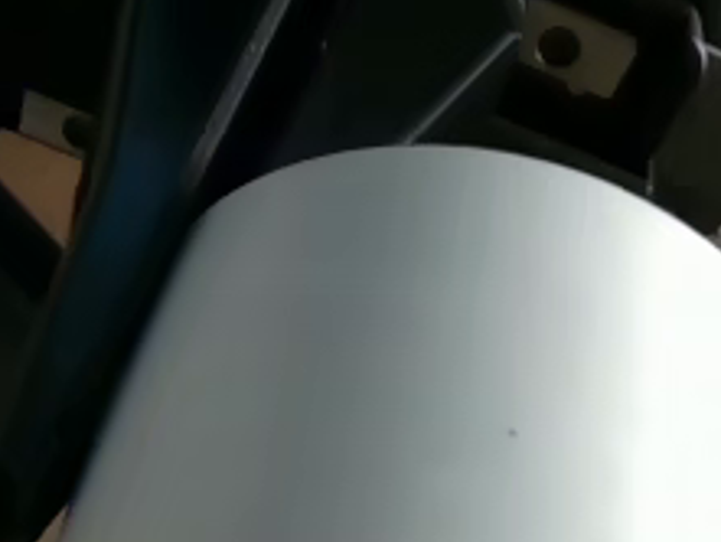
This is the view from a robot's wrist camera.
Operator: Of the surface at (60, 481) and the surface at (353, 533), which is a longer way from the camera?
Robot: surface at (60, 481)
Operator: Compute the depth of the surface at (575, 481) in camera coordinates. In cm, please. Round it. Just the number.
Robot: 7
Operator: depth of the surface at (673, 99)
In cm, please. Round it. Just the number.
Robot: 15
Operator: How far are the surface at (60, 481) and the surface at (190, 409) from each other? In cm, please. Round it. Just the number.
Robot: 2
Operator: Depth reading at the surface at (106, 458)? In cm, please. Round it. Just the number.
Robot: 9
Operator: The surface at (419, 259) is how far from the camera? In cm, please. Round it. Just the number.
Robot: 9
Operator: Taking 10 centimeters as the threshold, is the surface at (190, 409) beyond it from the camera? Yes or no?
Robot: No.
Operator: Measure the straight-line distance from the surface at (419, 259) to the surface at (353, 533). In cm, please. Round it. Just the number.
Robot: 3
